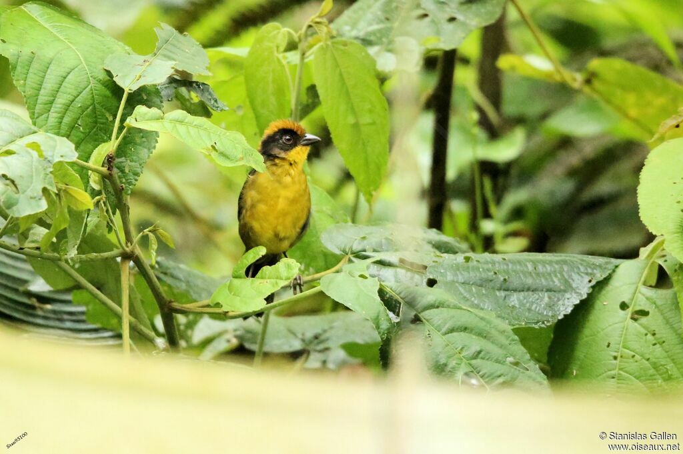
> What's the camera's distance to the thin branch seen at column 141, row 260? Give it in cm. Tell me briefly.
Around 52.5 cm.
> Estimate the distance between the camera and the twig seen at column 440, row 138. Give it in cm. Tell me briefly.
Its depth is about 80.7 cm.
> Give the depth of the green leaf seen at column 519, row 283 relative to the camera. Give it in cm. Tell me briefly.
Maybe 56.2 cm.
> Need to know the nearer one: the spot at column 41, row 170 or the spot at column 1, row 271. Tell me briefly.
I'd say the spot at column 41, row 170.
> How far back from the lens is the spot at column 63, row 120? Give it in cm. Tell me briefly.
Approximately 52.0 cm.
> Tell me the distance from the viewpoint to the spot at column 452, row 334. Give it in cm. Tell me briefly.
About 51.5 cm.
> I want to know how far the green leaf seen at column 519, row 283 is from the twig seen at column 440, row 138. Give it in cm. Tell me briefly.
Roughly 26.4 cm.
